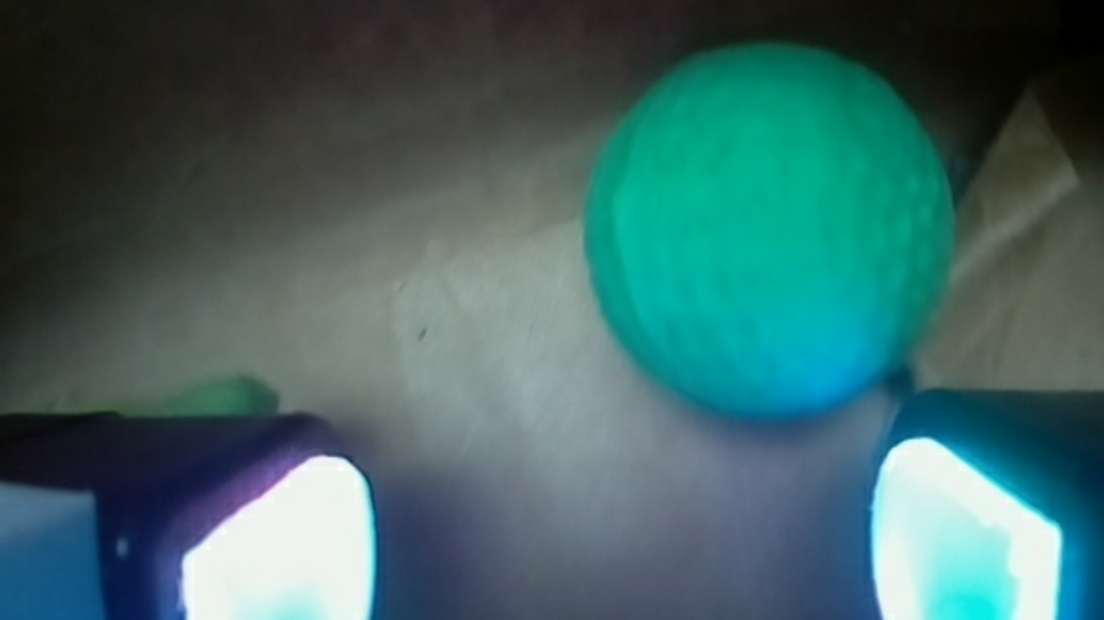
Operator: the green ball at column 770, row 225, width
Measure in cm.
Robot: 3.7 cm.
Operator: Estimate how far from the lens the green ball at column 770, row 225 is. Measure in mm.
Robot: 59 mm.
